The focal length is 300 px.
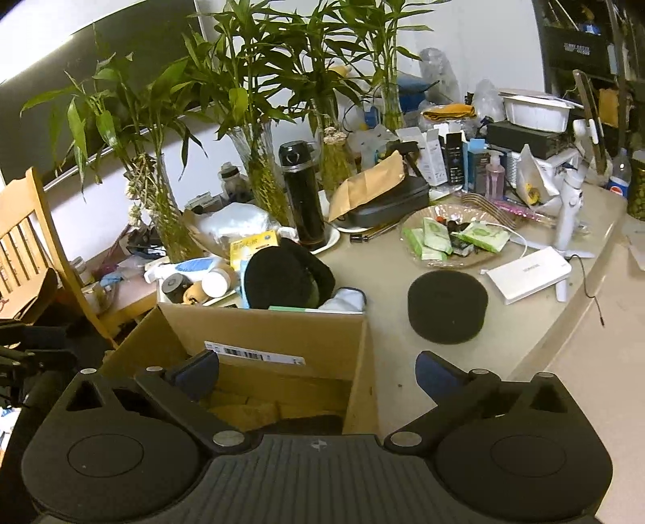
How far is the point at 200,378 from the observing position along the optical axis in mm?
105

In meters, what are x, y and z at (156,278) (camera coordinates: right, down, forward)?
(-0.406, -0.006, 0.682)

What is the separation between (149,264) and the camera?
749 mm

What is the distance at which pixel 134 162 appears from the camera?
0.508 m

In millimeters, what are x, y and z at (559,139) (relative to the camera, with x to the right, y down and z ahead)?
(706, -414, 598)

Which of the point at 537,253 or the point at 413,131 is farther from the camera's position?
the point at 413,131

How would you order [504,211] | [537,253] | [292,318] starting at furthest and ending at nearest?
[504,211]
[537,253]
[292,318]

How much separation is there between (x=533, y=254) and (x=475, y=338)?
0.720 feet

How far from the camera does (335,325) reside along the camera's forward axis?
0.267m

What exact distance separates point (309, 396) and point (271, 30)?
28.50 inches

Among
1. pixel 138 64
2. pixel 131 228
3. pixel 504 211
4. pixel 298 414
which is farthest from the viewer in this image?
pixel 131 228

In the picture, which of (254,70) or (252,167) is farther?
(252,167)

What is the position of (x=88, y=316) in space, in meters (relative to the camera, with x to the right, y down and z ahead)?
(-0.606, 0.093, 0.623)

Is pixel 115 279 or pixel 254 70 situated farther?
pixel 115 279

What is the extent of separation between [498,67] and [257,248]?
4.504ft

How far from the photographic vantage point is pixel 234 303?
1.890 ft

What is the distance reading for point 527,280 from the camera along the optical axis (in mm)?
424

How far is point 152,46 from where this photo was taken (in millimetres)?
708

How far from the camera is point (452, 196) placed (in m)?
0.715

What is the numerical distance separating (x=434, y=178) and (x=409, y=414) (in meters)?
0.670

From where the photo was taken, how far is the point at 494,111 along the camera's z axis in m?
0.806

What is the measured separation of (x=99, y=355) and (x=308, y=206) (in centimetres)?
60.6

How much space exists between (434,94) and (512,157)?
0.760m
